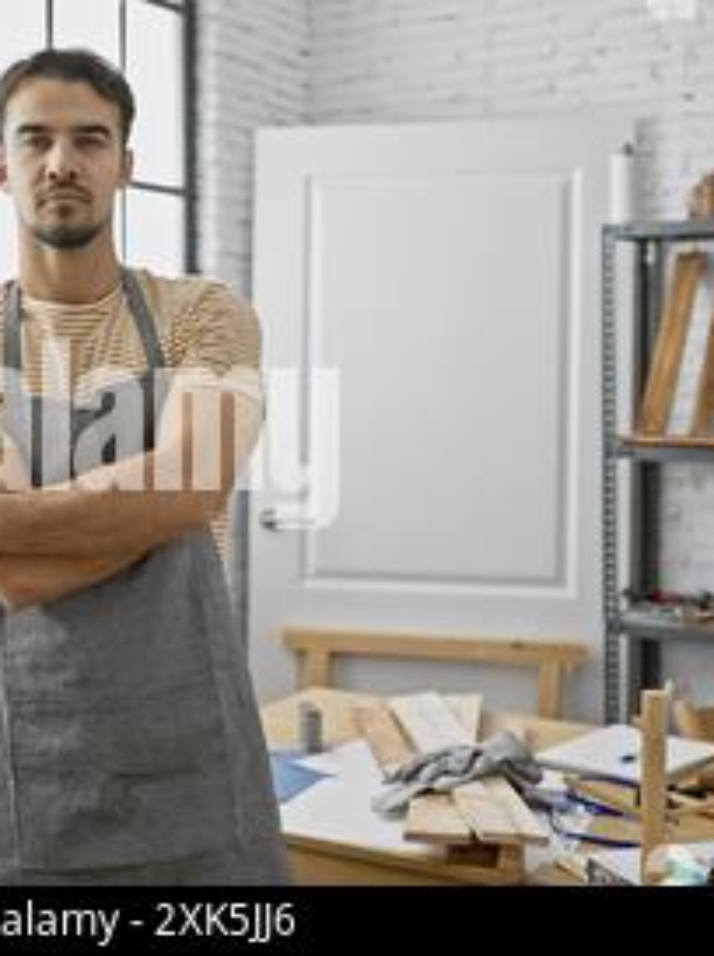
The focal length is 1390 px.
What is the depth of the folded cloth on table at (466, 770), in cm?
178.6
